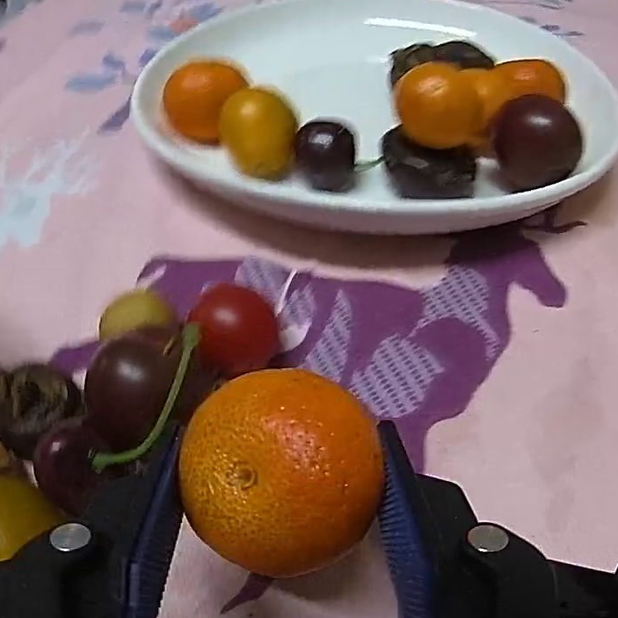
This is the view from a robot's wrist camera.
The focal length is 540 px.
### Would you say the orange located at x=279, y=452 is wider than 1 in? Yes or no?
yes

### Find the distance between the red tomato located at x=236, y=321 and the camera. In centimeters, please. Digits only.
16.7

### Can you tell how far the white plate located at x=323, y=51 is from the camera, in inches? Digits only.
13.0

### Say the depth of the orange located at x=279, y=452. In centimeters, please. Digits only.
9.5

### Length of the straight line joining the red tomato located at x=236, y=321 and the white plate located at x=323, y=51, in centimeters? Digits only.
24.0

